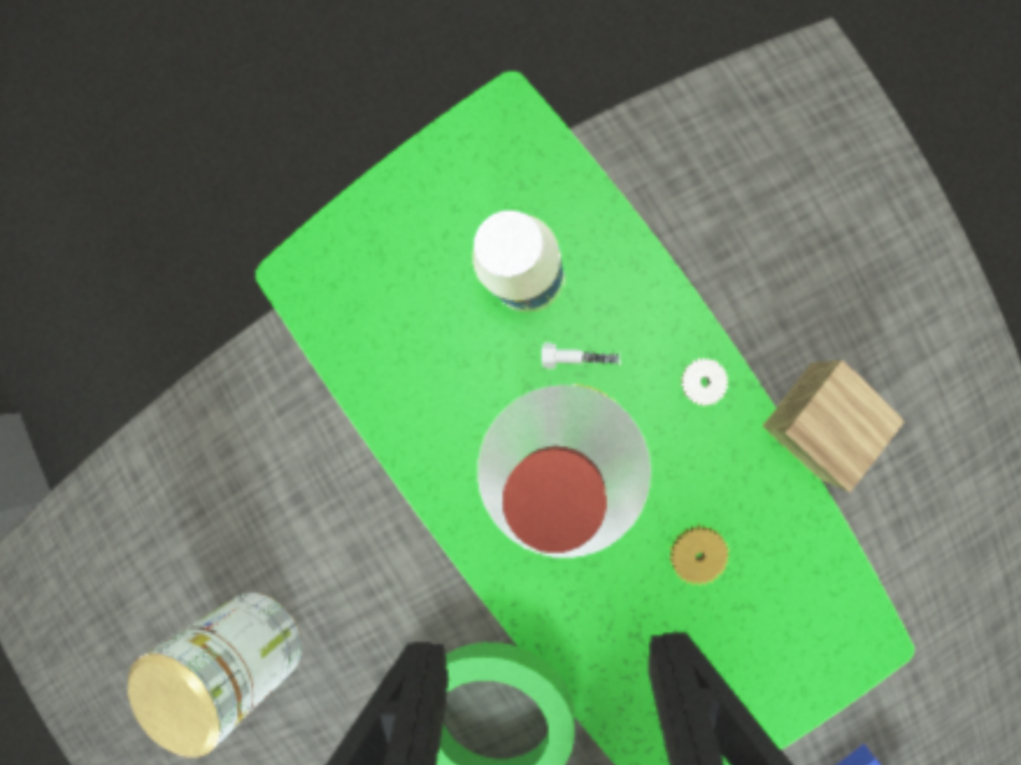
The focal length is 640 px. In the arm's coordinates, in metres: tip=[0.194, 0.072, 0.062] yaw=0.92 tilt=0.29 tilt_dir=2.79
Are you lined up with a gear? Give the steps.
Gear: at (712, 382)
Going straight down, the gripper lands at: (568, 531)
Offset right in the picture ≈ 0.078 m
Offset up in the picture ≈ 0.041 m
Picture right, in the arm's axes = (cos(yaw), sin(yaw)) = (cos(0.92), sin(0.92)) = (0.606, 0.796)
Picture up, in the arm's axes = (-sin(yaw), cos(yaw)) = (-0.796, 0.606)
Move = offset right × picture right + offset up × picture up = 0.078 × (0.606, 0.796) + 0.041 × (-0.796, 0.606) = (0.015, 0.087) m
Target = tip + move = (0.194, 0.072) + (0.015, 0.087) = (0.209, 0.159) m
Distance to move = √(0.015² + 0.087²) = 0.088 m
Lined up (within 0.02 m)? 0.088 ≥ 0.02, so no
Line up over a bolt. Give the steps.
Bolt: at (575, 356)
Going straight down, the gripper lands at: (568, 531)
Offset right in the picture ≈ -0.001 m
Offset up in the picture ≈ 0.057 m
Picture right, in the arm's axes = (cos(yaw), sin(yaw)) = (cos(0.92), sin(0.92)) = (0.606, 0.796)
Picture up, in the arm's axes = (-sin(yaw), cos(yaw)) = (-0.796, 0.606)
Move = offset right × picture right + offset up × picture up = -0.001 × (0.606, 0.796) + 0.057 × (-0.796, 0.606) = (-0.046, 0.034) m
Target = tip + move = (0.194, 0.072) + (-0.046, 0.034) = (0.148, 0.106) m
Distance to move = √((-0.046)² + 0.034²) = 0.057 m
Already lined up (within 0.02 m)? 0.057 ≥ 0.02, so no
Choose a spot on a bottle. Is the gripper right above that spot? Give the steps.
Bottle: at (561, 480)
Going straight down, the gripper lands at: (568, 531)
Offset right in the picture ≈ -0.001 m
Offset up in the picture ≈ 0.014 m
Picture right, in the arm's axes = (cos(yaw), sin(yaw)) = (cos(0.92), sin(0.92)) = (0.606, 0.796)
Picture up, in the arm's axes = (-sin(yaw), cos(yaw)) = (-0.796, 0.606)
Move = offset right × picture right + offset up × picture up = -0.001 × (0.606, 0.796) + 0.014 × (-0.796, 0.606) = (-0.012, 0.008) m
Target = tip + move = (0.194, 0.072) + (-0.012, 0.008) = (0.182, 0.080) m
Distance to move = √((-0.012)² + 0.008²) = 0.014 m
Lined up (within 0.02 m)? 0.014 < 0.02, so yes
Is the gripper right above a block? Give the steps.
Block: at (833, 424)
Going straight down, the gripper lands at: (568, 531)
Offset right in the picture ≈ 0.138 m
Offset up in the picture ≈ 0.017 m
Picture right, in the arm's axes = (cos(yaw), sin(yaw)) = (cos(0.92), sin(0.92)) = (0.606, 0.796)
Picture up, in the arm's axes = (-sin(yaw), cos(yaw)) = (-0.796, 0.606)
Move = offset right × picture right + offset up × picture up = 0.138 × (0.606, 0.796) + 0.017 × (-0.796, 0.606) = (0.070, 0.120) m
Target = tip + move = (0.194, 0.072) + (0.070, 0.120) = (0.264, 0.192) m
Distance to move = √(0.070² + 0.120²) = 0.139 m
Lined up (within 0.02 m)? 0.139 ≥ 0.02, so no
